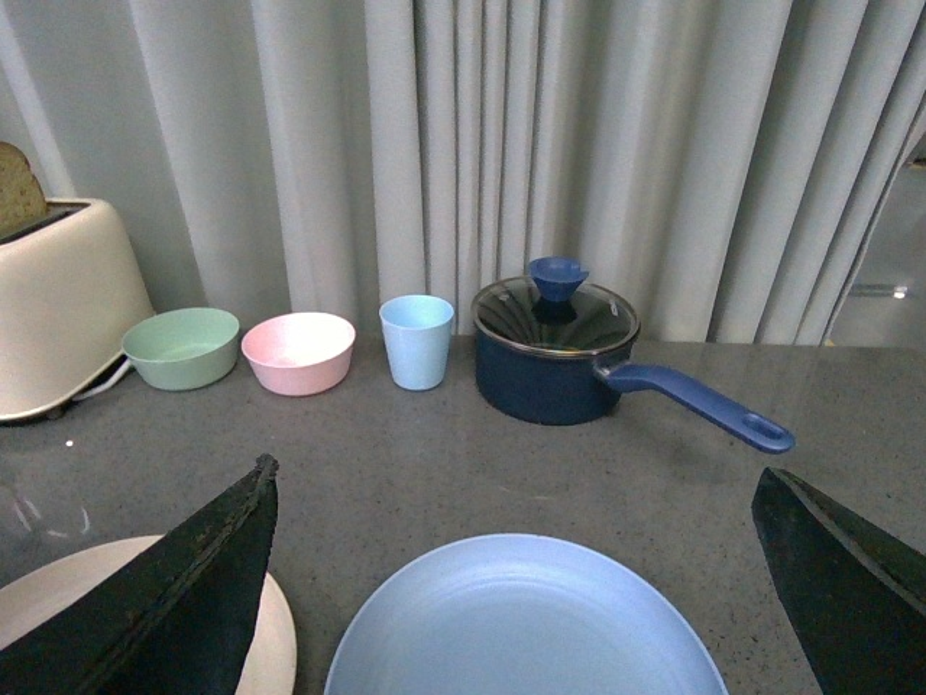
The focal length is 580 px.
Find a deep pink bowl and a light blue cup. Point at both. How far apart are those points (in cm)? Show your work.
Deep pink bowl: pixel (304, 368), depth ~ 57.3 cm
Light blue cup: pixel (413, 351), depth ~ 57.8 cm
Difference in the image plane ~ 10.9 cm
Depth difference = 57.8 - 57.3 = 0.5 cm
Straight-line distance = sqrt(difference in the image plane**2 + depth difference**2) = sqrt(10.9**2 + 0.5**2) = 10.9 cm
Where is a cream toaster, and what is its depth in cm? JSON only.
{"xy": [73, 285], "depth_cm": 56.2}
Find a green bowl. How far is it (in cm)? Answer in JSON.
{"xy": [171, 365], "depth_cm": 57.6}
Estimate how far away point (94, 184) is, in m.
0.636
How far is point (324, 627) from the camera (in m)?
0.371
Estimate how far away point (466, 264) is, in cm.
66.0
